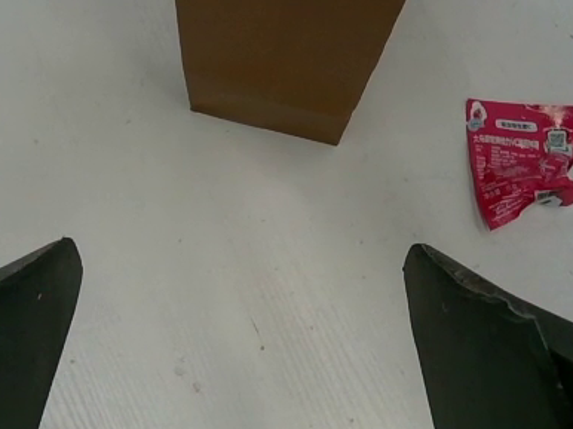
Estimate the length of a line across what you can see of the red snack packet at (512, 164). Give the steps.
Actual span ≈ 7.0 cm
Edges: (471, 164), (572, 164)
Span in pixels = 572 − 471 = 101 px
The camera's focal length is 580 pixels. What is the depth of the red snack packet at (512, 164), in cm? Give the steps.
Distance = focal length × actual span / span in pixels = 580 × 7.0 / 101 = 40.2 cm
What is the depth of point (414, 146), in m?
0.428
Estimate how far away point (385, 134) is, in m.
0.430
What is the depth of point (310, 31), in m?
0.296
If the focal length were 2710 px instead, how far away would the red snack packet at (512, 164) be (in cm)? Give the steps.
Distance = focal length × actual span / span in pixels = 2710 × 7.0 / 101 = 187.8 cm
